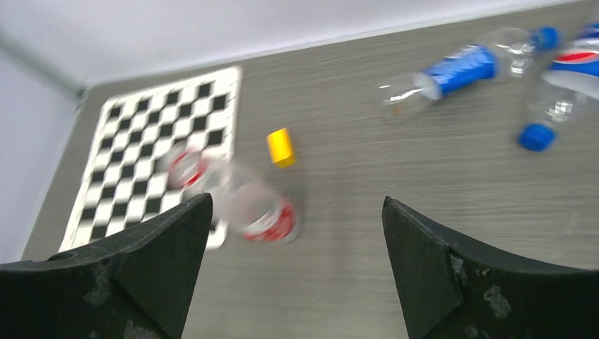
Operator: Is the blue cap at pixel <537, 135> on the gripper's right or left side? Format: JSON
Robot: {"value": "right"}
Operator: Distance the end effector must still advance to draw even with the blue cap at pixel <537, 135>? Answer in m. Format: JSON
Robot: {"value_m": 0.169}
